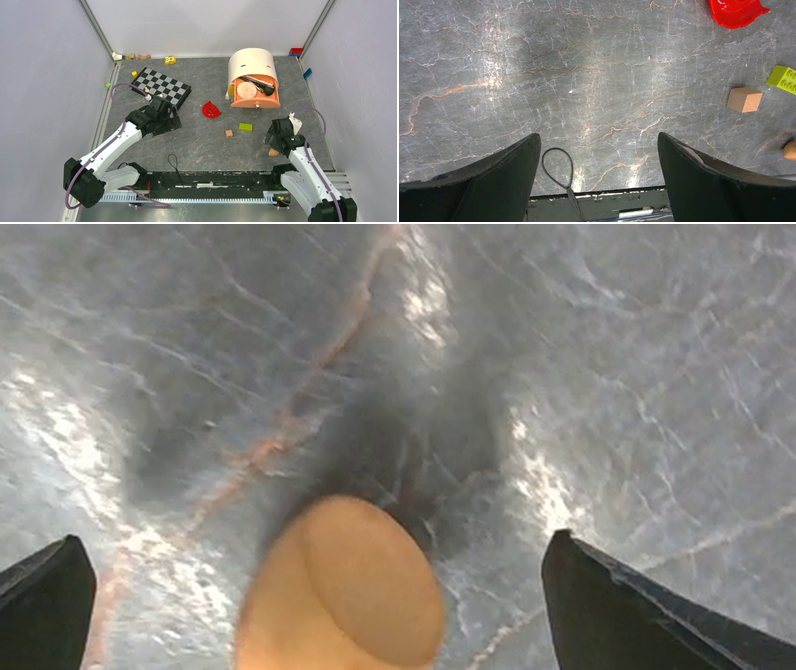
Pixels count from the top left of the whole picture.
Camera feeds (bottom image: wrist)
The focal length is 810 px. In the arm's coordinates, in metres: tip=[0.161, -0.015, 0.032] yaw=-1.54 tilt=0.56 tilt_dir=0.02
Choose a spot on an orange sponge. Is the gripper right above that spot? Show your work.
Orange sponge: at (339, 624)
Spot straight below the gripper: (316, 541)
Gap right in the picture ≈ 0.004 m
Gap up in the picture ≈ -0.010 m
Picture right, in the arm's axes = (cos(yaw), sin(yaw)) = (cos(-1.54), sin(-1.54)) = (0.031, -1.000)
Picture up, in the arm's axes = (-sin(yaw), cos(yaw)) = (1.000, 0.031)
Move = gap right * picture right + gap up * picture up = 0.004 * (0.031, -1.000) + (-0.010) * (1.000, 0.031) = (-0.010, -0.004) m
New position = tip + move = (0.161, -0.015) + (-0.010, -0.004) = (0.151, -0.019) m
Distance to move = sqrt((-0.010)^2 + (-0.004)^2) = 0.011 m
Lined up (within 0.02 m)? 0.011 < 0.02, so yes
